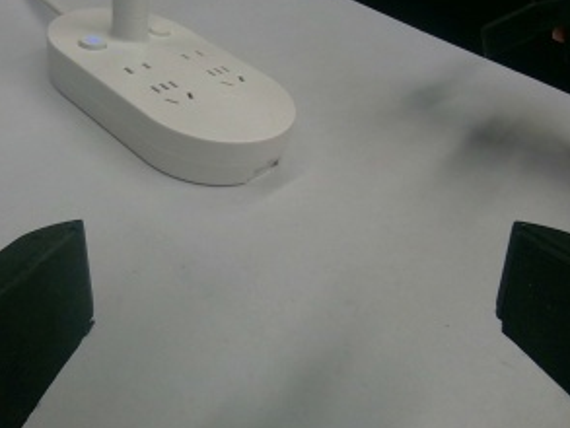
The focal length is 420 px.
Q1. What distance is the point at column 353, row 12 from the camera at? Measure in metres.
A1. 0.526 m

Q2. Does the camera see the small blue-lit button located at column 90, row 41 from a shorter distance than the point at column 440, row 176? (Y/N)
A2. Y

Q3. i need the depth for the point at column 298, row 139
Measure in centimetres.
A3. 28.7 cm

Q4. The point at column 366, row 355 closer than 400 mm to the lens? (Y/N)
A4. Y

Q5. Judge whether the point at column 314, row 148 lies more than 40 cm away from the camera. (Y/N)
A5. N

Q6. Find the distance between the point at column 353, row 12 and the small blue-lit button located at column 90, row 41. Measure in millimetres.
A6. 375 mm

